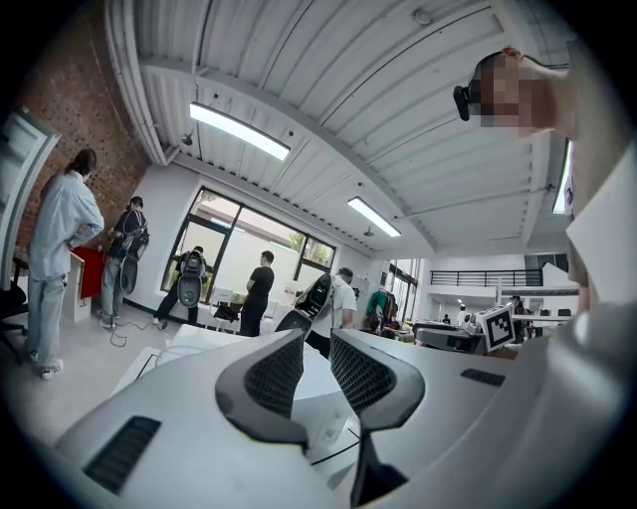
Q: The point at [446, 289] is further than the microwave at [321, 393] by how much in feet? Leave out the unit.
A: 10.4
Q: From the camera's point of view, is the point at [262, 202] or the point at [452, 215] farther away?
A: point at [262, 202]
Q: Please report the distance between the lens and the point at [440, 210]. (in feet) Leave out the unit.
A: 6.0
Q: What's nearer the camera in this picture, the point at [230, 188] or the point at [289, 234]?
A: point at [230, 188]
